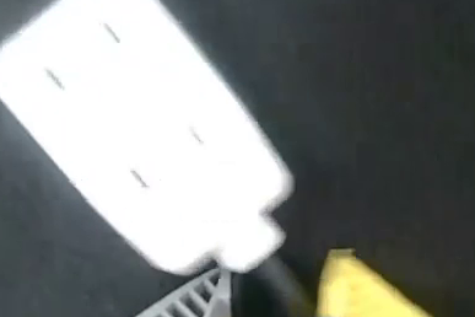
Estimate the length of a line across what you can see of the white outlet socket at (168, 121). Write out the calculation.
Actual size ≈ 2.8 cm
Endpoints: (81, 195), (220, 78)
Size in pixels = √((220 − 81)² + (195 − 78)²) = 182 px
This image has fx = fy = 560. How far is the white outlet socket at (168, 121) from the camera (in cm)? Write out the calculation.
Depth = focal length × actual size / size in pixels = 560 × 2.8 / 182 = 8.6 cm
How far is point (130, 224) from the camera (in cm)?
8.9
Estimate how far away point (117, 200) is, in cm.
8.7
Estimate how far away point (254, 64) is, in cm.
9.3
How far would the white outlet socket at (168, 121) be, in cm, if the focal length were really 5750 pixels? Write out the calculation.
Depth = focal length × actual size / size in pixels = 5750 × 2.8 / 182 = 88.5 cm
